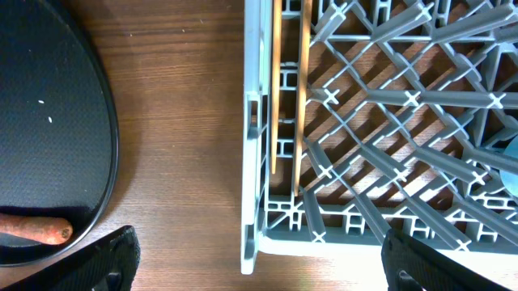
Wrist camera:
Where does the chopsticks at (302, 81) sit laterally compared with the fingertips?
4.1 cm right
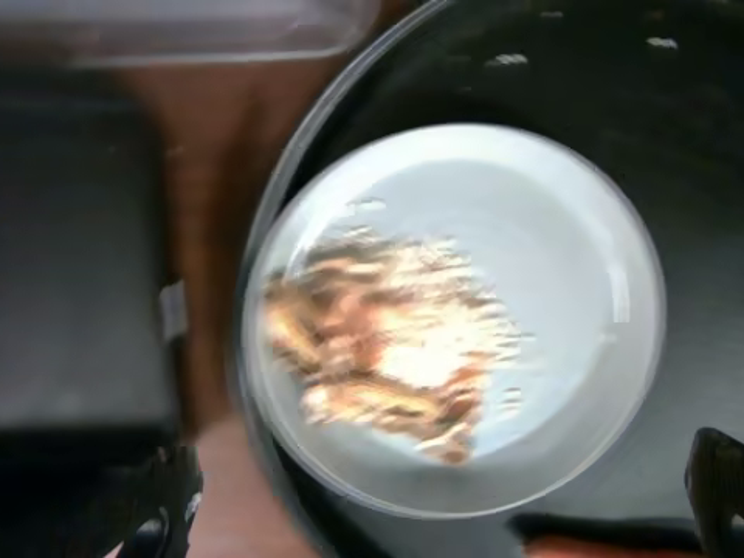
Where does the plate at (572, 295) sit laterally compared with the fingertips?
6.2 cm right
